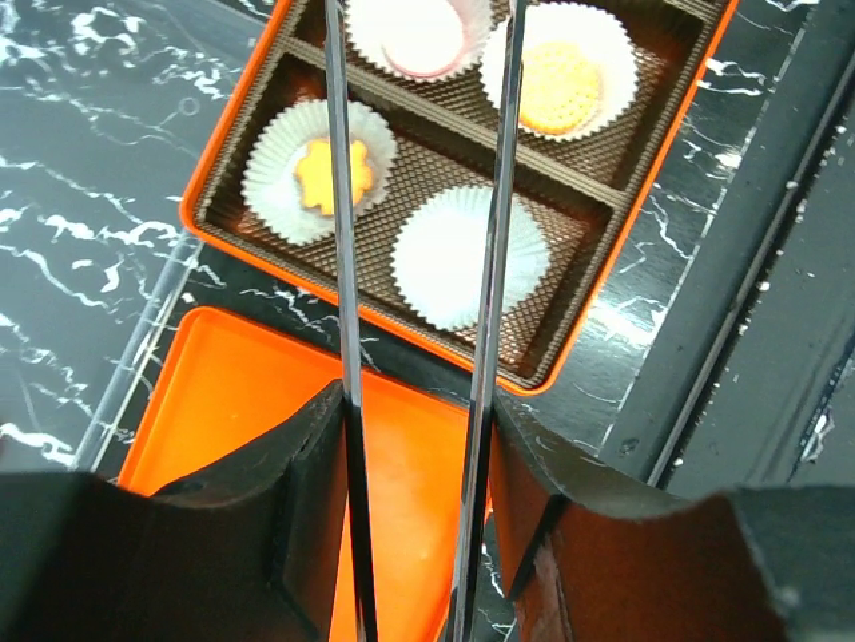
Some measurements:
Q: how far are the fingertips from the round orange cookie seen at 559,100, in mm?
208 millimeters
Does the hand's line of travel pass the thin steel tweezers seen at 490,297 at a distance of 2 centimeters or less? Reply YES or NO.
NO
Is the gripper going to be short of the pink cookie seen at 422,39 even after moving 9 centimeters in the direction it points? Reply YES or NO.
YES
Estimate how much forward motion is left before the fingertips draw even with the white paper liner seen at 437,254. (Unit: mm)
119 millimeters
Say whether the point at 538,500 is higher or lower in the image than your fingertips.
lower
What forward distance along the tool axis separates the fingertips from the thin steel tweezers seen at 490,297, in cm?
1.2 centimeters
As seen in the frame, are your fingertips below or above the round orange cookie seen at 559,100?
below
